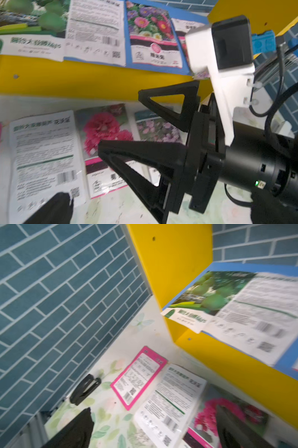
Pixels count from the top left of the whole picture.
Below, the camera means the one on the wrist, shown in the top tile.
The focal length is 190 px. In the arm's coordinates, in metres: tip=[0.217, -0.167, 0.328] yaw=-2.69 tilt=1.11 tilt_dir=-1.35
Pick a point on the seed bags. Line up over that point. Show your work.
Seed bags: pixel (27, 19)
Spot straight below the gripper: (87, 215)
Gap right in the image ≈ -0.160 m
Gap up in the image ≈ 0.251 m
Image right, in the arm's axes = (cos(yaw), sin(yaw)) = (cos(-2.69), sin(-2.69)) = (-0.900, -0.436)
Image up, in the arm's axes = (-sin(yaw), cos(yaw)) = (0.436, -0.900)
Move = gap right * image right + gap up * image up = -0.160 * (-0.900, -0.436) + 0.251 * (0.436, -0.900) = (0.253, -0.156) m
Goal = tip + move = (0.217, -0.167) + (0.253, -0.156) = (0.470, -0.323) m
Distance to move = sqrt(0.253^2 + (-0.156)^2) = 0.297 m
Lined up before the move (within 0.02 m)? 0.297 >= 0.02, so no
